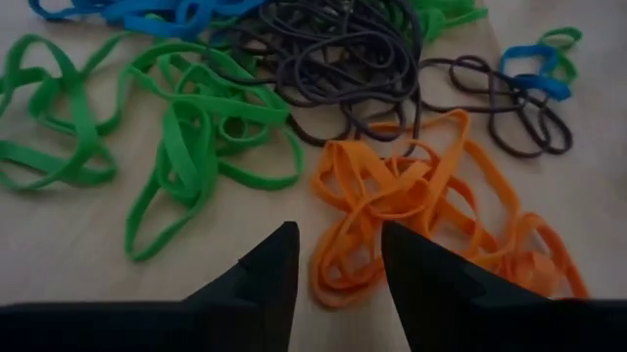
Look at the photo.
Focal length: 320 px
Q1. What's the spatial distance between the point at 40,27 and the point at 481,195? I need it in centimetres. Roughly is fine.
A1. It comes to 23 cm.

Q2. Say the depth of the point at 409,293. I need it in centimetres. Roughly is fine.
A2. It's roughly 8 cm from the lens.

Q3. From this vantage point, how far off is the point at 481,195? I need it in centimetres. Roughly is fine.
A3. About 15 cm.

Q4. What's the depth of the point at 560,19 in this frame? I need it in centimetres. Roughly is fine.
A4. 25 cm.

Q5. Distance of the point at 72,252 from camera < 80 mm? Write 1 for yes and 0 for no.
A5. 0

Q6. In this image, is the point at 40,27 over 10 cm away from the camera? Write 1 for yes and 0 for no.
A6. 1

